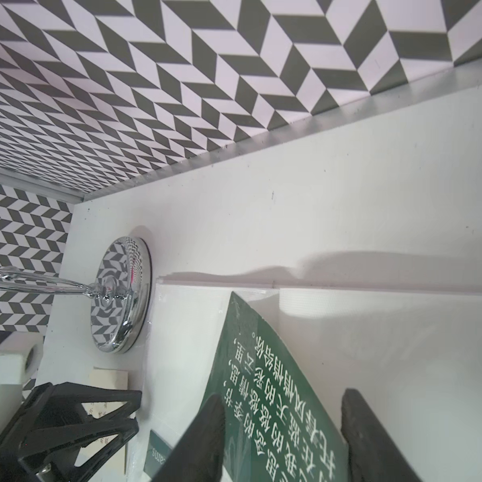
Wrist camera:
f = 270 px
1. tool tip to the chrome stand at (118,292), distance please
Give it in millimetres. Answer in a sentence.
From the end effector fingertips to the chrome stand at (118,292) it is 306 millimetres.
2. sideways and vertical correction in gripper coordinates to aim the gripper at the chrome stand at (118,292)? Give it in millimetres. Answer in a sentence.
To line the gripper up with the chrome stand at (118,292) in its own frame, it should move 181 millimetres to the left and 113 millimetres down.
